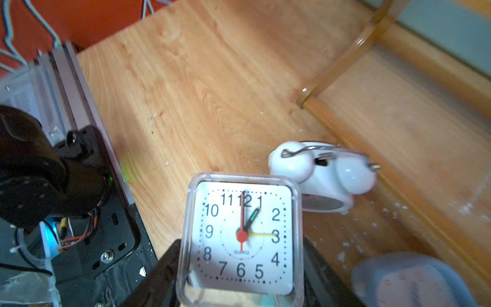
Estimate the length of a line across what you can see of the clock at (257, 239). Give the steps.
Physical size ≈ 5.6 cm
Opposite edges: (182, 239), (301, 239)
Size in the image = 301 - 182 = 119 px
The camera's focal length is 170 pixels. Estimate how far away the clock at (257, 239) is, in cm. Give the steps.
Distance from the camera = focal length · physical size / size in the image = 170 · 5.6 / 119 = 8.0 cm
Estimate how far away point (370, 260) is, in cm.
19.2
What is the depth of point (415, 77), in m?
0.269
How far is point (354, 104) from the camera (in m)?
0.263
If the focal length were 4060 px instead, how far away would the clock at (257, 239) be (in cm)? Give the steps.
Distance from the camera = focal length · physical size / size in the image = 4060 · 5.6 / 119 = 191.1 cm
